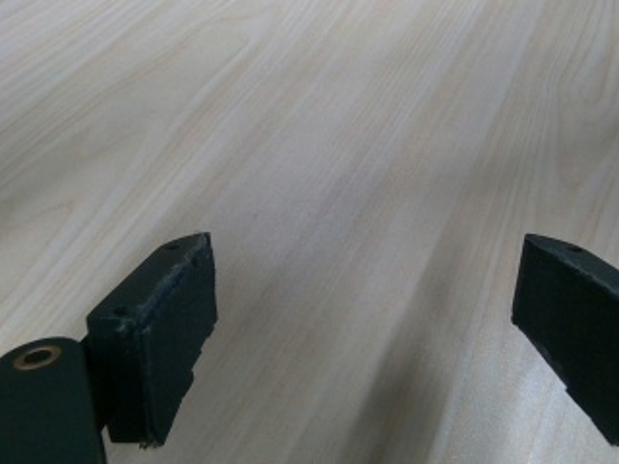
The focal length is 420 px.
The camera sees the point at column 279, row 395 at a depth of 12.8 centimeters.
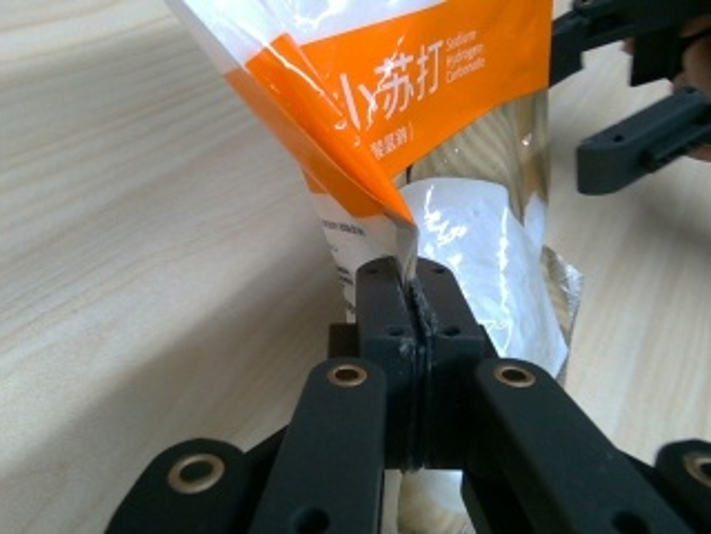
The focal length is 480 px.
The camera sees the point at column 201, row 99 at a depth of 18.6 centimeters.
